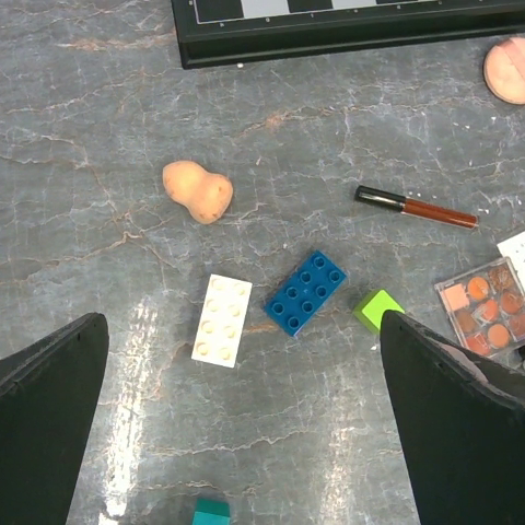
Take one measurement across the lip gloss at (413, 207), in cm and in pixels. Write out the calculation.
Actual size ≈ 10.4 cm
Opposite edges: (355, 192), (477, 224)
Size in pixels = √((477 - 355)² + (224 - 192)²) = 126 px
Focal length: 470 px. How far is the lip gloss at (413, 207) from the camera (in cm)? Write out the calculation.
Depth = focal length · actual size / size in pixels = 470 · 10.4 / 126 = 38.8 cm
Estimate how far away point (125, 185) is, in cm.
37.1
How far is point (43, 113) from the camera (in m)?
0.373
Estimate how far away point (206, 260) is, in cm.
36.9
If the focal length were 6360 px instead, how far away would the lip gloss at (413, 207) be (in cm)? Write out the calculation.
Depth = focal length · actual size / size in pixels = 6360 · 10.4 / 126 = 525.0 cm
